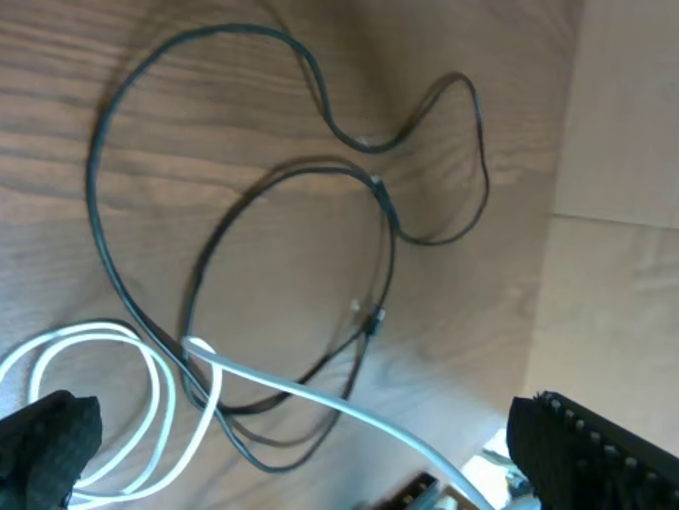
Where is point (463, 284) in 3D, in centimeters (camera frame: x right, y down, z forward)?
(15.9, 3.8, 60.8)

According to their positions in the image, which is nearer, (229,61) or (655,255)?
(229,61)

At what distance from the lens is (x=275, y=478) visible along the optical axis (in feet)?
1.30

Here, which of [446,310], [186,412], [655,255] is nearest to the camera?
[186,412]

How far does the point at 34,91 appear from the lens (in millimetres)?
209

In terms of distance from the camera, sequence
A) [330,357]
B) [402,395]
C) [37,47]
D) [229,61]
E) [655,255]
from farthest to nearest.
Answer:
[655,255], [402,395], [330,357], [229,61], [37,47]

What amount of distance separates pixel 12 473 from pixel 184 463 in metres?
0.28

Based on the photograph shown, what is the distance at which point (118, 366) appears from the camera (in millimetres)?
267

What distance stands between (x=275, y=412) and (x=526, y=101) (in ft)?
1.76

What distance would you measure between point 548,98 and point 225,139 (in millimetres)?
587

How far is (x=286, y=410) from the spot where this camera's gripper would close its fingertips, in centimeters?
31.4

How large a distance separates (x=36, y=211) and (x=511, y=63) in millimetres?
569

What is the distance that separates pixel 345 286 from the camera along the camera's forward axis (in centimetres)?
42.0

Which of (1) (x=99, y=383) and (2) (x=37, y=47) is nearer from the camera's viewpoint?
(2) (x=37, y=47)

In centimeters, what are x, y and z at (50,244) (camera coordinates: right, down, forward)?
(-14.9, -0.5, 22.6)

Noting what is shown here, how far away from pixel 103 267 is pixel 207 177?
0.08 metres

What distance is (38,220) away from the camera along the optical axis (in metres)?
0.22

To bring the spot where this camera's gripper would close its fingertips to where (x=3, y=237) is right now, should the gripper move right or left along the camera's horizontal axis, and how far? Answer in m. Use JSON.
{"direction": "left", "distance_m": 0.155}

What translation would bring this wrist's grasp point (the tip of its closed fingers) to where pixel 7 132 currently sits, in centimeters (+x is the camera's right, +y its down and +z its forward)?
(-14.8, -9.1, 10.8)

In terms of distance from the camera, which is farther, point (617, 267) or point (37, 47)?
point (617, 267)

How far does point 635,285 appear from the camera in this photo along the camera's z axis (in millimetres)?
759

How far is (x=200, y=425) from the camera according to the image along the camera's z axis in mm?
320

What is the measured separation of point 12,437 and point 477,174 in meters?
0.57

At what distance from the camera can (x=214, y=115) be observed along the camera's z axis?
0.28m

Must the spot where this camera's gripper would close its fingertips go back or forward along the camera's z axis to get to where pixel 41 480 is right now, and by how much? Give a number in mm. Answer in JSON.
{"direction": "back", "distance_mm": 17}

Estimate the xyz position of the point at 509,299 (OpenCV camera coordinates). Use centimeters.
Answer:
(26.8, 7.1, 74.5)

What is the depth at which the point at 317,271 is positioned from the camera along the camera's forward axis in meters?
0.39
